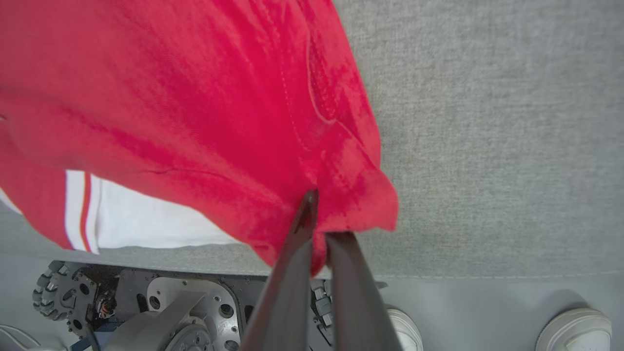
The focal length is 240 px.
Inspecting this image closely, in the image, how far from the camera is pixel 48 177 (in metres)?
0.14

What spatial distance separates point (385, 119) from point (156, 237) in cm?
14.2

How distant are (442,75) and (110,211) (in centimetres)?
18.9

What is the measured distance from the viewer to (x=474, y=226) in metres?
0.11

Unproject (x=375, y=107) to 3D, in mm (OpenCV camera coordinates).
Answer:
(28, -30, 104)

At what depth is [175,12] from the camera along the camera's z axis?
95mm

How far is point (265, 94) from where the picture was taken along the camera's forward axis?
101 mm

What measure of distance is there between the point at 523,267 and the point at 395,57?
4.84 inches

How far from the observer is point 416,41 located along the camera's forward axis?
0.312 feet

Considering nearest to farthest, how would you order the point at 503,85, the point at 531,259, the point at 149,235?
the point at 503,85 < the point at 531,259 < the point at 149,235

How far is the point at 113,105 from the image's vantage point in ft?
0.37

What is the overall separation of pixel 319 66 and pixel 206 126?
0.06 meters

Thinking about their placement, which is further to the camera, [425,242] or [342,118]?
[425,242]

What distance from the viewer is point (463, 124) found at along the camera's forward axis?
101 mm

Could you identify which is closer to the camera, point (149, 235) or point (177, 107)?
point (177, 107)

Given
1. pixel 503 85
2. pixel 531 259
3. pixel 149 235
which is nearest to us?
pixel 503 85

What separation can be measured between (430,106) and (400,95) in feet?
0.04

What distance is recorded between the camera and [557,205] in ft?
0.35

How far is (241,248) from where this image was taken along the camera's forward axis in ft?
0.46

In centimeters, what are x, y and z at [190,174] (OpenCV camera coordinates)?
(-6.0, 0.0, 11.9)

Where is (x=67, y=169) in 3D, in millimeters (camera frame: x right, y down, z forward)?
(-141, -3, 133)

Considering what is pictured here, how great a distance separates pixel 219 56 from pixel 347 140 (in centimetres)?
6.4

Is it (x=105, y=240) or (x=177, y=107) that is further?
(x=105, y=240)
